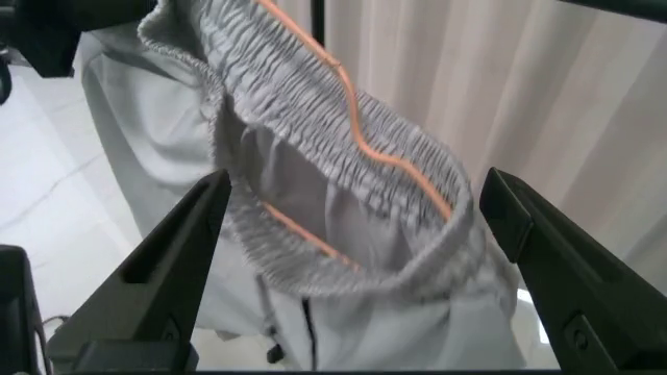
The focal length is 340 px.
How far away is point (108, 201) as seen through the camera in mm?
1595

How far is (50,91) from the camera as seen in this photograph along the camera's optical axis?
2.387m

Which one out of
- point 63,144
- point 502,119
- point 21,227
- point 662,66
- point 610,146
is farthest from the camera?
point 63,144

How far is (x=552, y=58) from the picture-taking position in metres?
0.879

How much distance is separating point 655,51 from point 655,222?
415 mm

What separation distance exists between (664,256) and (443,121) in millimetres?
736

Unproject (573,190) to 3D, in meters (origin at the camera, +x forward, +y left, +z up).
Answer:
(0.971, -0.710, -0.010)

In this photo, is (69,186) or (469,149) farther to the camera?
(69,186)

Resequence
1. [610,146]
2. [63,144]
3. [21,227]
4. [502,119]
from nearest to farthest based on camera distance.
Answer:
[610,146]
[502,119]
[21,227]
[63,144]

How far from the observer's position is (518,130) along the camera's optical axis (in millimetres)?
1019

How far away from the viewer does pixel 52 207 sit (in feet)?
5.142

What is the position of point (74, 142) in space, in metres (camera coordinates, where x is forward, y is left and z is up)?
(1.946, 1.494, 0.260)

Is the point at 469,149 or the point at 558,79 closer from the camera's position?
the point at 558,79

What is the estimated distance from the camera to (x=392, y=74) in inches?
52.13

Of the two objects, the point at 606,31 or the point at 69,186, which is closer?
the point at 606,31

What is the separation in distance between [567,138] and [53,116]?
2.748 metres

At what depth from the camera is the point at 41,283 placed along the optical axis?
4.166 ft

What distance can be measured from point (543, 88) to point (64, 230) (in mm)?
1906

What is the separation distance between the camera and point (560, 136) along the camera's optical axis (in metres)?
0.954

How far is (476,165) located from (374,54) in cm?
60.5

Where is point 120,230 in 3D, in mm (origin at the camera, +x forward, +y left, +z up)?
(1469, 923, -193)

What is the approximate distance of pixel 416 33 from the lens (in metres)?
1.143

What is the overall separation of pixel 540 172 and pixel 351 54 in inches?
35.35
